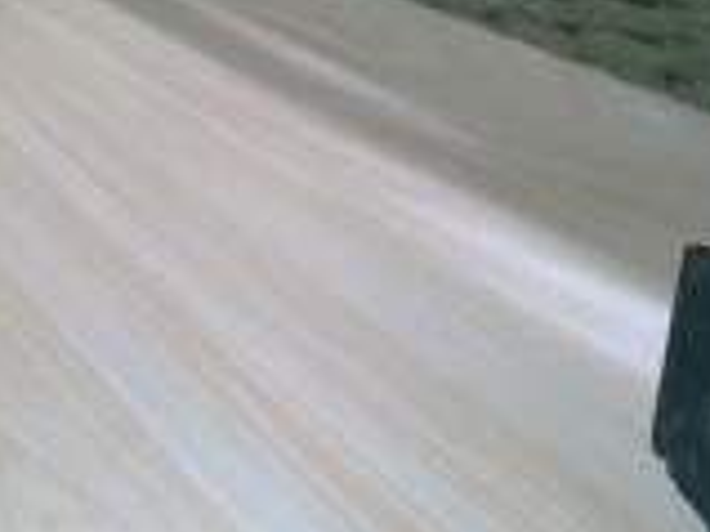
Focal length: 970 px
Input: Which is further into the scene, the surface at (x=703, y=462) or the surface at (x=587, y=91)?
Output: The surface at (x=587, y=91)
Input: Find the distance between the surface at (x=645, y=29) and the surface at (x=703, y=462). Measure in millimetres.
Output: 138 mm
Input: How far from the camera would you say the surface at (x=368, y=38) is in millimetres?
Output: 286 mm
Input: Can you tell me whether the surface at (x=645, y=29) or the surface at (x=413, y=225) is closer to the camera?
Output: The surface at (x=645, y=29)
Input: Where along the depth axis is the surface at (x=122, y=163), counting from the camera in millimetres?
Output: 312 mm
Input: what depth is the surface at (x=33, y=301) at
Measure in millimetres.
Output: 299 mm
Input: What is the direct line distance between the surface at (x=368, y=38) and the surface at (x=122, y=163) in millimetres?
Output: 90 mm
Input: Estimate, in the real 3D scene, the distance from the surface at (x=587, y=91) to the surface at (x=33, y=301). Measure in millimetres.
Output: 176 mm
